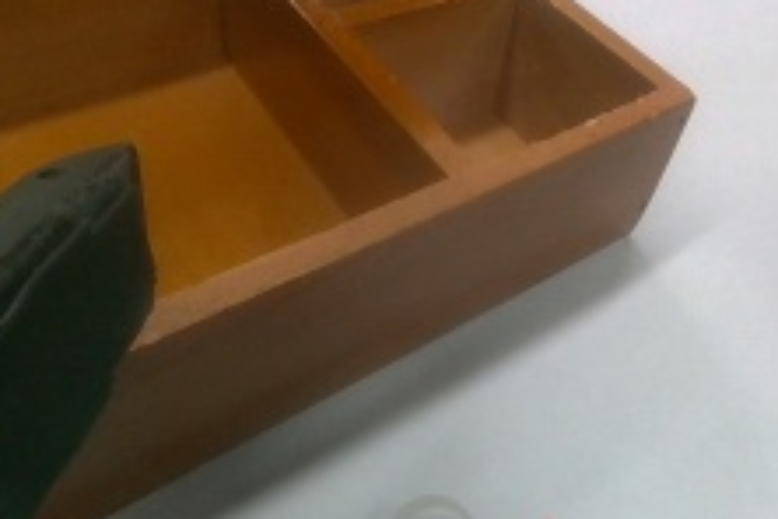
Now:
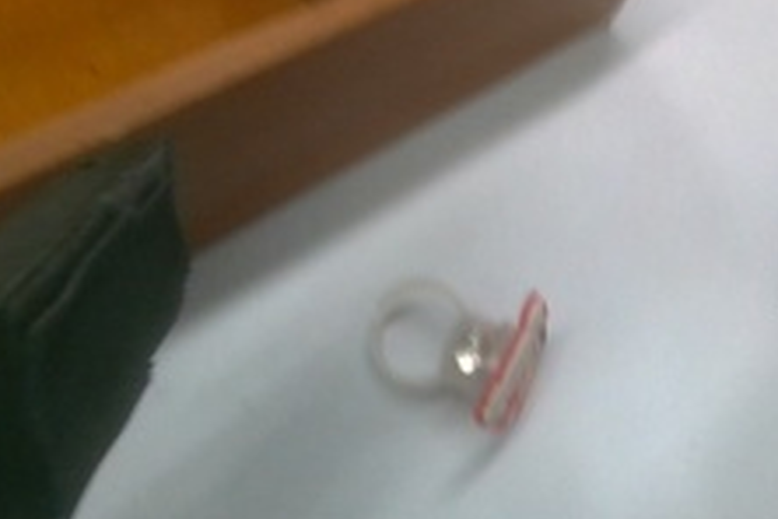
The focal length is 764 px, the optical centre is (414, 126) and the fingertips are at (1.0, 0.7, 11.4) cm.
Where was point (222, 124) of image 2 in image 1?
[250, 333]
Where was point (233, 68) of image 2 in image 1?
[266, 277]
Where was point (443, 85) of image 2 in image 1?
[466, 295]
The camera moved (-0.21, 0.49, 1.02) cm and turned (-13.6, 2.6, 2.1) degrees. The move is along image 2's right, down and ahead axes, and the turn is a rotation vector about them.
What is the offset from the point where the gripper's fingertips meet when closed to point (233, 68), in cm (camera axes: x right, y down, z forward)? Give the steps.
In image 1: (266, 277)
Lens distortion: small
Without the rotation = (266, 277) rotated by (13.6, -2.6, -2.1) degrees = (235, 100)
Parallax in y = 100 − 68 = 32 px
Pixels from centre = 100 − 126 = -26 px
Depth = (focal length × move down − pixels from centre × move ahead) ÷ parallax = (764 × 0.49 − (-26) × 1.02) ÷ 32 = (374.36 − (-26.52)) ÷ 32 = 400.88 ÷ 32 = 12.5 cm
Right of the camera = (x − centre x) × depth ÷ focal length = (233 − 414) × 12.5 ÷ 764 = -3.0 cm
Down from the camera = (y − centre y) × depth ÷ focal length = (68 − 126) × 12.5 ÷ 764 = -0.9 cm
Offset = (right, down, depth) − fingertips = (-3.0, -0.9, 12.5) − (1.0, 0.7, 11.4) = (-4.0, -1.6, 1.1) cm
Between the fingers? no
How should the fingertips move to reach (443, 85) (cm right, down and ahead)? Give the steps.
In image 1: (466, 295)
Lens distortion: small
Without the rotation = (466, 295) rotated by (13.6, -2.6, -2.1) degrees = (433, 109)
Parallax in y = 109 − 85 = 24 px
Pixels from centre = 109 − 126 = -17 px
Depth = (focal length × move down − pixels from centre × move ahead) ÷ parallax = (764 × 0.49 − (-17) × 1.02) ÷ 24 = (374.36 − (-17.34)) ÷ 24 = 391.7 ÷ 24 = 16.3 cm
Right of the camera = (x − centre x) × depth ÷ focal length = (443 − 414) × 16.3 ÷ 764 = 0.6 cm
Down from the camera = (y − centre y) × depth ÷ focal length = (85 − 126) × 16.3 ÷ 764 = -0.9 cm
Offset = (right, down, depth) − fingertips = (0.6, -0.9, 16.3) − (1.0, 0.7, 11.4) = (-0.4, -1.6, 4.9) cm
Between the fingers? no
